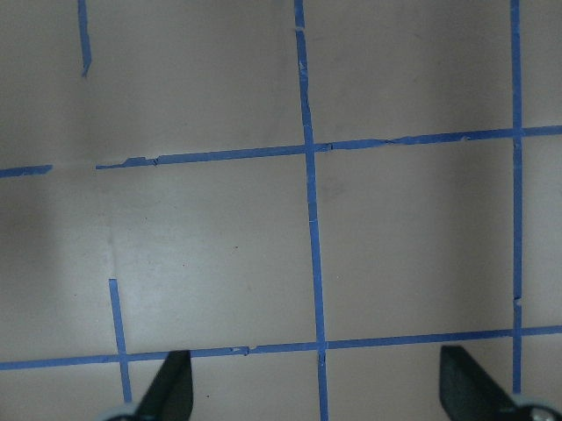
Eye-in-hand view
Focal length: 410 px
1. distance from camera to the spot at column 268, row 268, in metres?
0.490 metres.
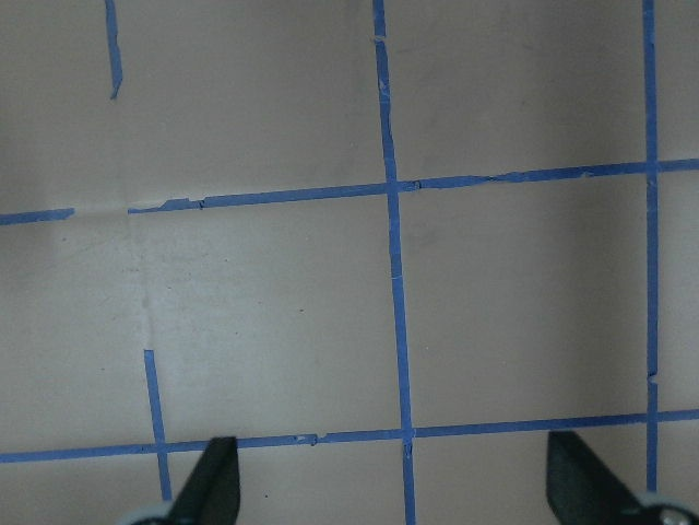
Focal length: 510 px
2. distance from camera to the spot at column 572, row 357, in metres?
0.486 metres.
